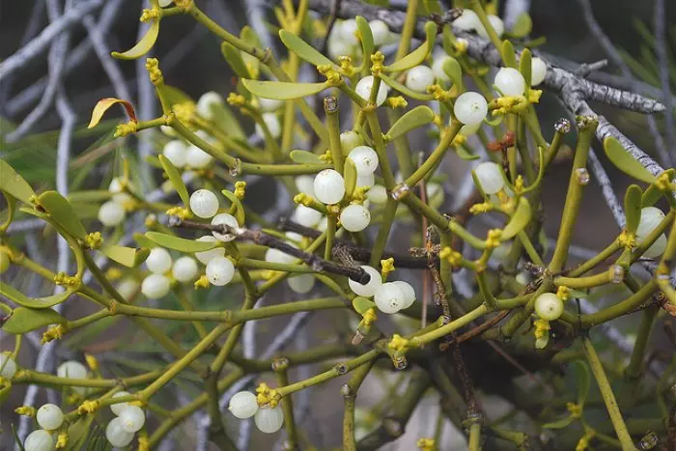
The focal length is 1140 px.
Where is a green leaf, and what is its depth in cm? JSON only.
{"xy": [282, 89], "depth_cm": 27.9}
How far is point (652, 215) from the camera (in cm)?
27.7
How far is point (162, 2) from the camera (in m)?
0.30
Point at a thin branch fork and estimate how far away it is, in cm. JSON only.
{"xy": [277, 245], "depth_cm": 26.0}
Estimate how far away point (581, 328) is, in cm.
29.4
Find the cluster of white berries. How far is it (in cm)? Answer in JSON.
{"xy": [384, 292], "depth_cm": 28.1}
